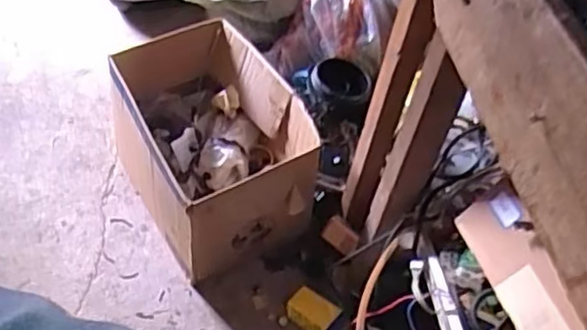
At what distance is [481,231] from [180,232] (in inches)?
18.44

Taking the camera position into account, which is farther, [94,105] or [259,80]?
[94,105]

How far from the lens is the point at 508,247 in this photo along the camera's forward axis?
2.612 feet

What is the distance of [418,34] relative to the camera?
2.772 ft

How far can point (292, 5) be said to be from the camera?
4.466 feet

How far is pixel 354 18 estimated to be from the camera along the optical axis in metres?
1.305

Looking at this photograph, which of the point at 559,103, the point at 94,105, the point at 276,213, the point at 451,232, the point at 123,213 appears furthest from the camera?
the point at 94,105

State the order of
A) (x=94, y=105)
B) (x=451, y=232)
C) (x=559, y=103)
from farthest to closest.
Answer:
(x=94, y=105) > (x=451, y=232) > (x=559, y=103)

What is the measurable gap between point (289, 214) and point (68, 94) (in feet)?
1.967

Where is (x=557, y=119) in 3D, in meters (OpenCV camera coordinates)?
(0.186, -0.033, 0.494)

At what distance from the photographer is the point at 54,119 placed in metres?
1.328

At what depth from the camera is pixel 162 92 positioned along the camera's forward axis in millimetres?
1250

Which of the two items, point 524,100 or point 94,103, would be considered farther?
point 94,103

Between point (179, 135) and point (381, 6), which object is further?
point (381, 6)

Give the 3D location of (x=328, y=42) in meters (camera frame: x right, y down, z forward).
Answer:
(0.070, -0.249, 1.348)

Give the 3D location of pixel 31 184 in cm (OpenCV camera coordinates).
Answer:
(-50.2, 3.9, 121.4)

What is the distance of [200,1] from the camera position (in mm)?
1344

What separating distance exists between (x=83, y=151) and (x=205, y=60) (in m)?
0.313

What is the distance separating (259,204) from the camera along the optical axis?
102.8cm

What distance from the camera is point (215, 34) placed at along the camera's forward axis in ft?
3.940

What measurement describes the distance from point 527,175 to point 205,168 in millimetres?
690

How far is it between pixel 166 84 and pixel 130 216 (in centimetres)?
26.2

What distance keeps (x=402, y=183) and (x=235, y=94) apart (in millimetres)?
406
